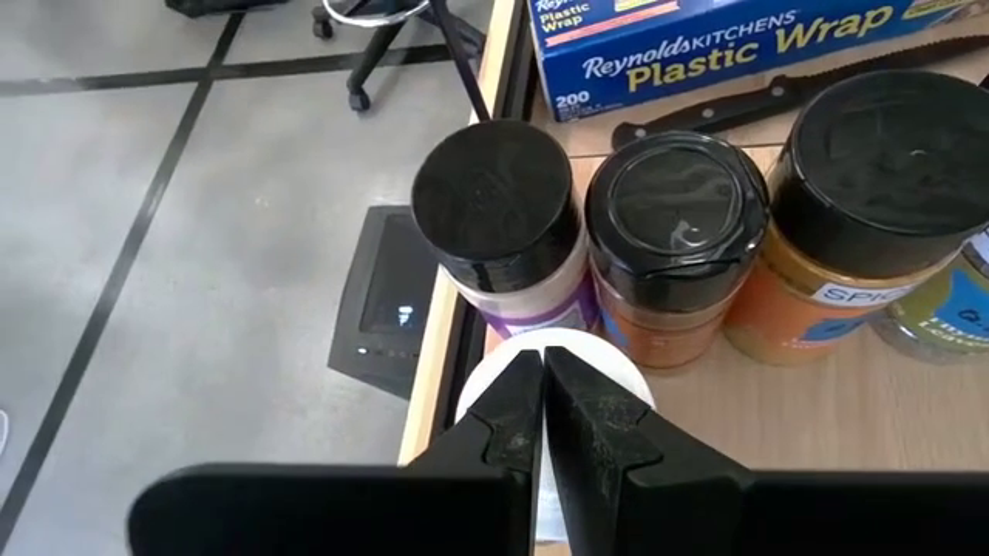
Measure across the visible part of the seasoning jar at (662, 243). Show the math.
Physical size: about 4.3 cm
Edges: (585, 205), (740, 283)
Apparent size = sqrt((740 - 585)^2 + (283 - 205)^2) = 174 px
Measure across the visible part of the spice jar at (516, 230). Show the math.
Physical size: about 3.9 cm
Edges: (433, 248), (578, 217)
Apparent size = sqrt((578 - 433)^2 + (248 - 217)^2) = 148 px
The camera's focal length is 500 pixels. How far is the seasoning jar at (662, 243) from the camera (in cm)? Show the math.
Depth = focal length * physical size / apparent size = 500 * 4.3 / 174 = 12.4 cm
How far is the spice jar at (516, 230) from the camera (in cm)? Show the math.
Depth = focal length * physical size / apparent size = 500 * 3.9 / 148 = 13.2 cm
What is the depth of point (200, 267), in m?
1.429
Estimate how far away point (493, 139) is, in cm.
13.5
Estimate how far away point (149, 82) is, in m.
1.862
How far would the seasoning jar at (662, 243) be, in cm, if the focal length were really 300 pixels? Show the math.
Depth = focal length * physical size / apparent size = 300 * 4.3 / 174 = 7.4 cm
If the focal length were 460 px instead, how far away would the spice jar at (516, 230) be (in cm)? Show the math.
Depth = focal length * physical size / apparent size = 460 * 3.9 / 148 = 12.1 cm
